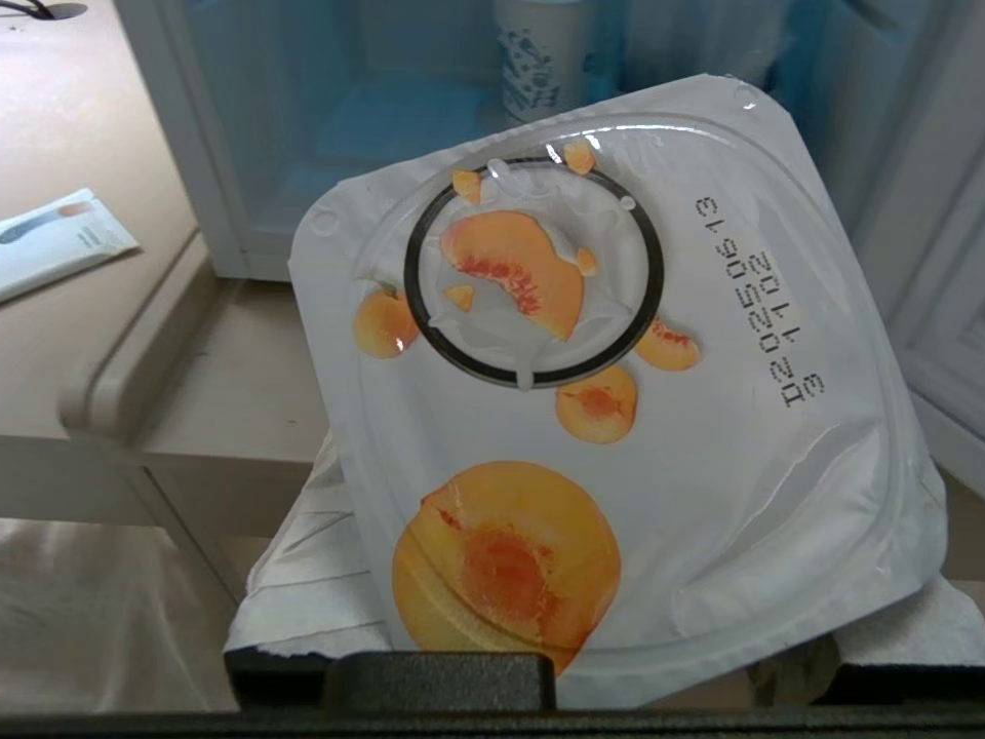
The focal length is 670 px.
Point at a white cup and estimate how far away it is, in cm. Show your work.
Pixel: (528, 42)
Edge pixels: (502, 62), (585, 62)
Size in pixels = 585 − 502 = 83 px
Real size ≈ 5.1 cm
Distance = focal length × real size / size in pixels = 670 × 5.1 / 83 = 41.2 cm
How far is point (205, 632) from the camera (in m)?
0.69
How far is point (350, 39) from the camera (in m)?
0.47
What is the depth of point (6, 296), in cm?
41.1
